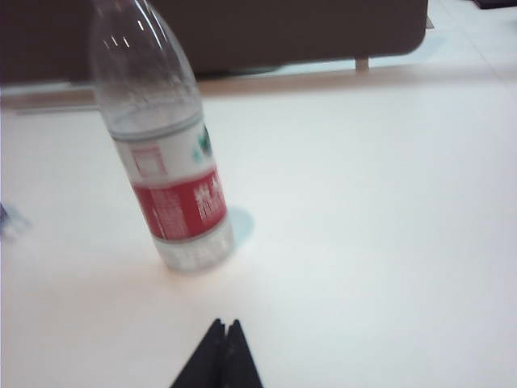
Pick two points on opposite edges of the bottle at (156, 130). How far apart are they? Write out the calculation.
True size: about 6.0 cm
Opposite edges: (116, 146), (202, 114)
Size in the image = sqrt((202 - 116)^2 + (146 - 114)^2) = 92 px
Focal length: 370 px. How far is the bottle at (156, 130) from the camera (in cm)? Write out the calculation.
Distance = focal length * true size / size in the image = 370 * 6.0 / 92 = 24.1 cm
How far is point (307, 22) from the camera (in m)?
0.638
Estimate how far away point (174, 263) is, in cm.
29.2
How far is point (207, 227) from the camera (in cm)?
27.7
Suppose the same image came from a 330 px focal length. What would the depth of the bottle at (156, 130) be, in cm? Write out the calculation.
Distance = focal length * true size / size in the image = 330 * 6.0 / 92 = 21.5 cm
